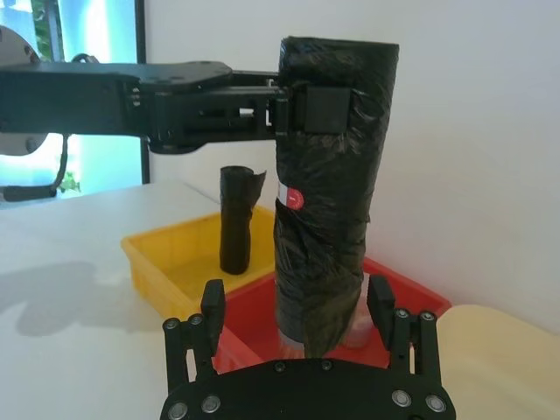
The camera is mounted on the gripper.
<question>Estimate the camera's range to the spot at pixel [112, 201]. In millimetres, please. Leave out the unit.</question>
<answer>683</answer>
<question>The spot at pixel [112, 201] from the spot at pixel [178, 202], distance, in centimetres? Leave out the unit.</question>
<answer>12.7</answer>
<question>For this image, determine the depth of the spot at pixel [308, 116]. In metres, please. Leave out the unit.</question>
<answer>0.150</answer>
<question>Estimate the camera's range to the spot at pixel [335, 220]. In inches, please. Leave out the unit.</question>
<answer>6.8</answer>
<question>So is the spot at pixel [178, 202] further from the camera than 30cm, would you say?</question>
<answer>Yes.</answer>
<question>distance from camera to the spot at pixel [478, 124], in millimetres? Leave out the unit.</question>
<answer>383</answer>
